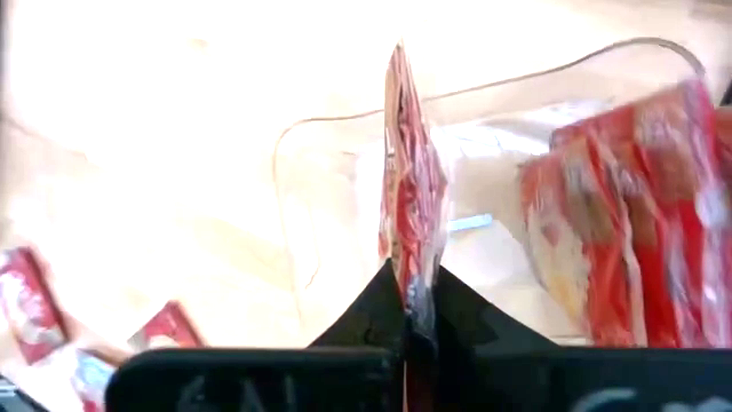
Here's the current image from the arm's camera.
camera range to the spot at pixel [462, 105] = 31.0 centimetres.
